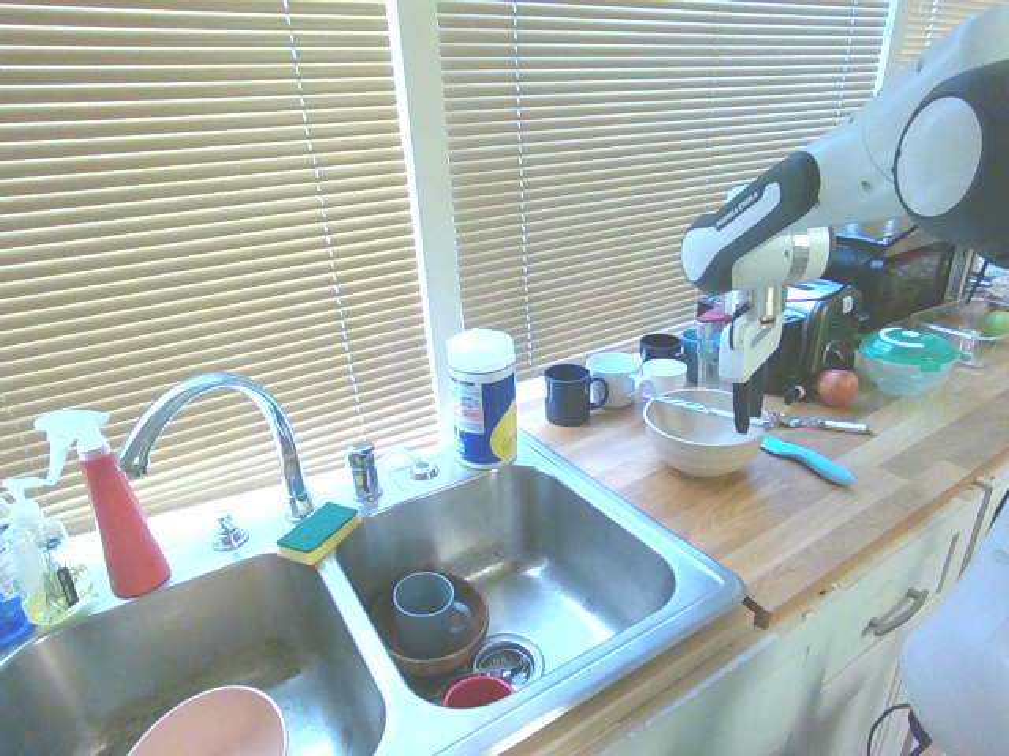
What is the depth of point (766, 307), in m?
0.840
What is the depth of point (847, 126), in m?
0.545
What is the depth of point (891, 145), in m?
0.489
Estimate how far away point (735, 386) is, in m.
0.874
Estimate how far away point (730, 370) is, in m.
0.826
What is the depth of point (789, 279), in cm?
75.0
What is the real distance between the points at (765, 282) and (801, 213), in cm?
17.3
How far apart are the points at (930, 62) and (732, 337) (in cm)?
40.4
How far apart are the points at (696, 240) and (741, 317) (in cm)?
15.5
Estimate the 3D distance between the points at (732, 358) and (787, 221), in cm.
25.4
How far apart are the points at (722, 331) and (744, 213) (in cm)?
21.2
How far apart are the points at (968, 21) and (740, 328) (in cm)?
42.5
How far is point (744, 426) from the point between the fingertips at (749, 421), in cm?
4.7
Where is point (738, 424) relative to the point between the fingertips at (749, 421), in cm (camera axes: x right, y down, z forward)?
-3.0, 0.2, -3.6
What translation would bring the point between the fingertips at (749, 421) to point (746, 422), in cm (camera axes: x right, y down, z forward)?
-2.2, -0.1, -4.5
